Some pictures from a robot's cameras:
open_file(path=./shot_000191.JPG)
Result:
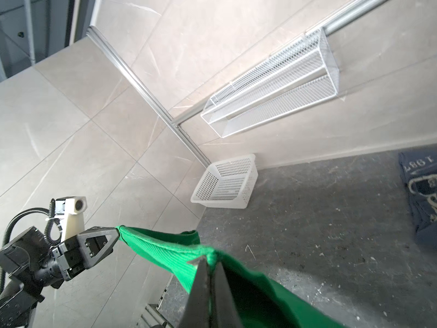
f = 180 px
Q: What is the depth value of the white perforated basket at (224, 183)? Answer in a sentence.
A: The depth of the white perforated basket at (224, 183) is 104 cm.
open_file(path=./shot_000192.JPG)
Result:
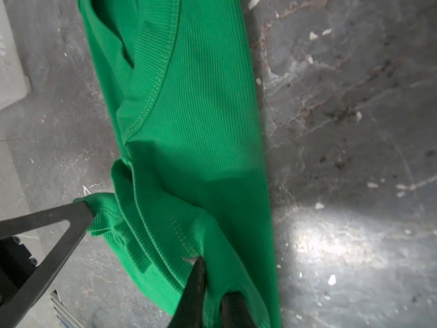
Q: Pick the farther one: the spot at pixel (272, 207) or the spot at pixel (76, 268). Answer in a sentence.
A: Between the spot at pixel (272, 207) and the spot at pixel (76, 268), the greater distance from the camera belongs to the spot at pixel (76, 268).
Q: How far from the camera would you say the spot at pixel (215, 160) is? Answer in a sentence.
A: Seen from the camera, the spot at pixel (215, 160) lies at a depth of 12 cm.
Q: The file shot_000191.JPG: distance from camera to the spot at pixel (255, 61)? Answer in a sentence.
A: The depth of the spot at pixel (255, 61) is 62 cm.
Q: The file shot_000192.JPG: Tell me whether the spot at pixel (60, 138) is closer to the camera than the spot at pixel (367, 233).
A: no
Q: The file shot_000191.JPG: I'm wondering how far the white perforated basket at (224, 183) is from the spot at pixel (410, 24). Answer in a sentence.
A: The spot at pixel (410, 24) and the white perforated basket at (224, 183) are 83 cm apart.
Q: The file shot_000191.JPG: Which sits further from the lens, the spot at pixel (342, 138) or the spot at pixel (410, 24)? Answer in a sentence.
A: Ranking the spot at pixel (410, 24) and the spot at pixel (342, 138) by depth, the farther comes out as the spot at pixel (342, 138).
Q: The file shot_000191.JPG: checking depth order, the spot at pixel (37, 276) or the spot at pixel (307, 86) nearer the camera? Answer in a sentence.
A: In the depth comparison of the spot at pixel (37, 276) and the spot at pixel (307, 86), the closer one is the spot at pixel (37, 276).
